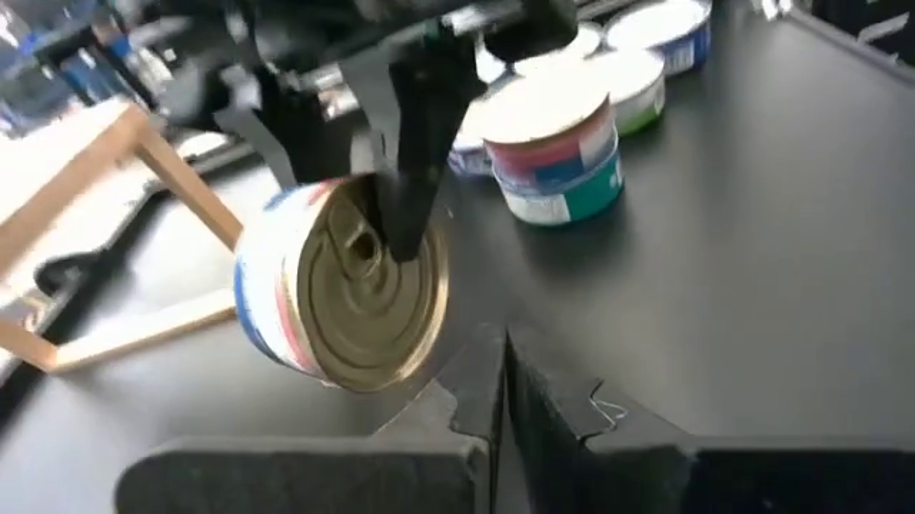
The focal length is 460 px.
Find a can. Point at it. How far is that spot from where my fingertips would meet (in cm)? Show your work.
Where the fingertips would meet: at (504, 342), depth ~ 11.0 cm
Can: at (340, 309), depth ~ 16.4 cm
Ahead = object depth - fingertip depth = 16.4 - 11.0 = 5.4 cm
Right of the fingertips ~ -5.3 cm
Down from the fingertips ~ -0.2 cm
Distance = sqrt(ahead**2 + right**2 + down**2) = sqrt(5.4**2 + (-5.3)**2 + (-0.2)**2) = 7.6 cm
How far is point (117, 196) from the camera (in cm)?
65.5
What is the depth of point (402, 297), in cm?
18.8
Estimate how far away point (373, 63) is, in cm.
15.5
